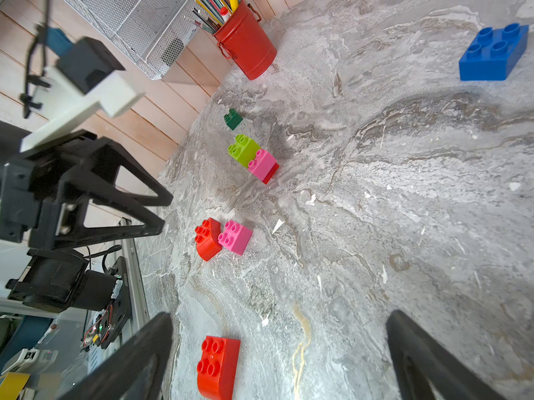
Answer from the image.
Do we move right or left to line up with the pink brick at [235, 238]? left
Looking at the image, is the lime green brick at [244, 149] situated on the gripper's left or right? left
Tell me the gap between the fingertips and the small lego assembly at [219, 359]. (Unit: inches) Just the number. 6.2
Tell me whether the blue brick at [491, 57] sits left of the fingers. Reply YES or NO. NO
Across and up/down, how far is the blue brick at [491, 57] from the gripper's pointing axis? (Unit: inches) 6.5 right and 4.0 up
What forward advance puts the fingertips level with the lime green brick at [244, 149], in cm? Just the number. 21.7
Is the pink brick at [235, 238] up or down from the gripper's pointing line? down
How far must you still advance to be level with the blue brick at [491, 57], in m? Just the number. 0.144
